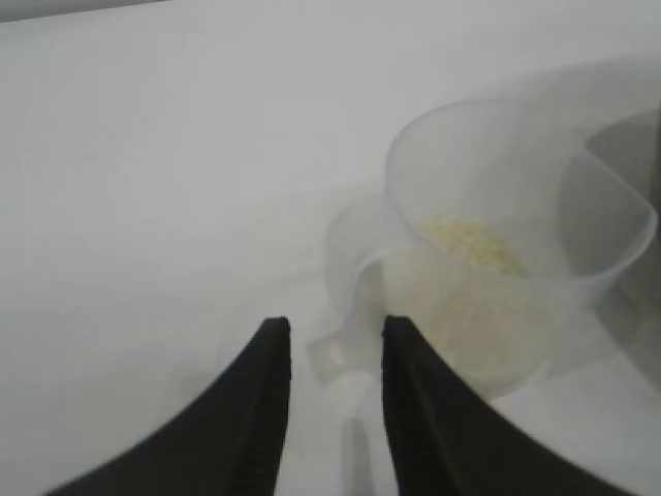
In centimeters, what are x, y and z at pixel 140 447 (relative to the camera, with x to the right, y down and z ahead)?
(-2.6, 2.8, 7.1)

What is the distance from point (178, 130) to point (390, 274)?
0.141m

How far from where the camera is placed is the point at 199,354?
0.194 m

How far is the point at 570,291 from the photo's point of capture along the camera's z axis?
0.216 metres

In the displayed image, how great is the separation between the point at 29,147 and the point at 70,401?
14.8cm

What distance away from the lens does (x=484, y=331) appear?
8.00 inches

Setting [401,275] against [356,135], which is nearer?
[401,275]

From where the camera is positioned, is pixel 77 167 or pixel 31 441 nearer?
pixel 31 441

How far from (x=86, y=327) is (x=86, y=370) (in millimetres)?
19

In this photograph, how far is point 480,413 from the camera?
8.2cm

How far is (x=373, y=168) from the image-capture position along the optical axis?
264mm

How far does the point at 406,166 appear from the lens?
0.266 m

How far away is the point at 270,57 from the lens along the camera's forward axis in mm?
332

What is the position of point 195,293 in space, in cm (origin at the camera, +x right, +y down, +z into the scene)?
(-5.6, 2.4, 21.2)

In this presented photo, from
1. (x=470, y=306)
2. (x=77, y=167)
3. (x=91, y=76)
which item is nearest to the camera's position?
(x=470, y=306)

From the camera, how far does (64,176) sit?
256 millimetres

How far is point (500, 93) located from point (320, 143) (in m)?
0.113

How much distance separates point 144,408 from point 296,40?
25.0 centimetres

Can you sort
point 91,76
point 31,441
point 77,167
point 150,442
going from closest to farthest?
point 150,442, point 31,441, point 77,167, point 91,76

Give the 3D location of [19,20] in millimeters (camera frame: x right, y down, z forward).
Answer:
(-211, -142, 358)

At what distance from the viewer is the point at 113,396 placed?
18.3cm

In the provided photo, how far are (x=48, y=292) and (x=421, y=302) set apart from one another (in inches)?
5.79

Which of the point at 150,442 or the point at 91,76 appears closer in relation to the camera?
the point at 150,442
